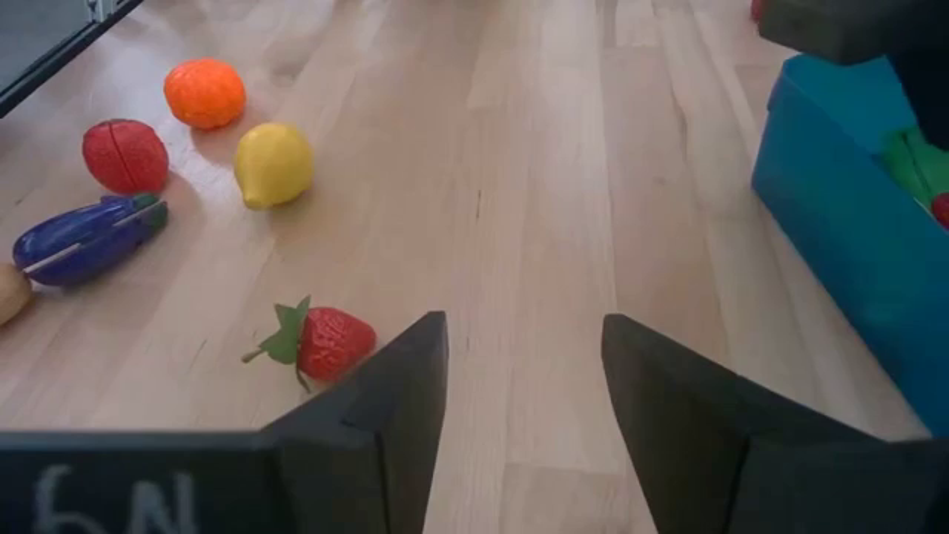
Q: In standard image coordinates, where y grows downward, which of the strawberry at (323, 340) or the lemon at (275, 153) has the larger y value?
A) the strawberry
B) the lemon
A: A
Q: If the gripper pulled the lemon sideways toward itself, which way would the lemon slide, left or right, from the camera's view?
A) left
B) right
A: B
Q: If objects in the photo were listed from top to bottom, which of the strawberry at (323, 340) or the lemon would come later?
A) the strawberry
B) the lemon
A: A
Q: As a diptych made by cutting this image in two, which panel omits the strawberry at (323, 340), right or left?
A) right
B) left
A: A
